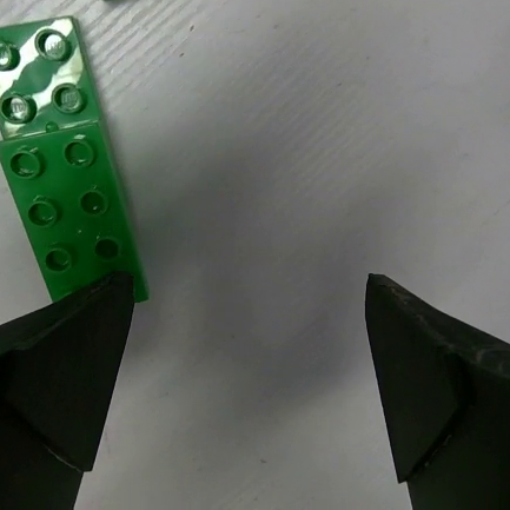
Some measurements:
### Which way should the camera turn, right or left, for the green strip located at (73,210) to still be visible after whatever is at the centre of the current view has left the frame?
left

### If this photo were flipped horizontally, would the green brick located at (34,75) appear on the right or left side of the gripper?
right

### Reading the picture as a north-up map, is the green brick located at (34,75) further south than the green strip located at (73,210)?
no

